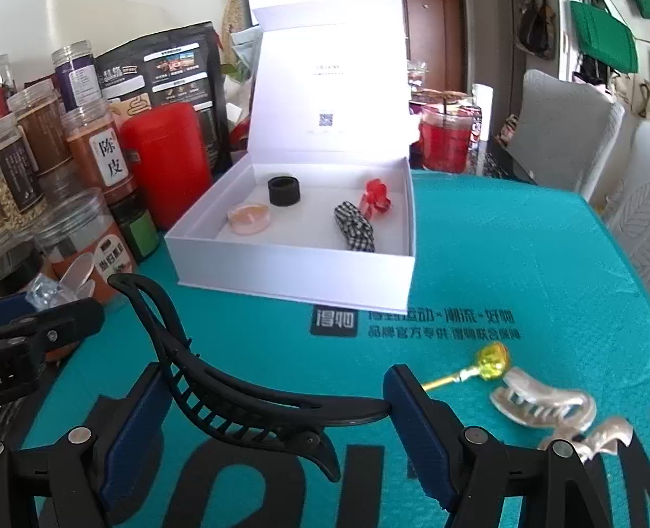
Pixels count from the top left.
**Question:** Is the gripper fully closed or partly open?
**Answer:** The gripper is partly open, with an object between its fingers.

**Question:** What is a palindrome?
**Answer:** A palindrome is a word or phrase that reads the same forwards and backwards.

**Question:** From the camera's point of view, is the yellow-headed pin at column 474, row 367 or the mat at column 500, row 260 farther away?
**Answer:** the mat

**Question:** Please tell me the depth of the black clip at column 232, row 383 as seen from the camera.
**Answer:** 10.3 cm

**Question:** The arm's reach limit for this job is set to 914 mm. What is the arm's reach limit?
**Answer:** The arm's reach limit is 914 mm.

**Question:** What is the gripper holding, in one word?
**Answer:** Clip

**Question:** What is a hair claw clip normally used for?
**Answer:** Holding hair in place

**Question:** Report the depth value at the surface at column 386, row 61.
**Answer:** 39.9 cm

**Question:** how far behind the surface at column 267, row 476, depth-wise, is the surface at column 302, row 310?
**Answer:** 11.1 cm

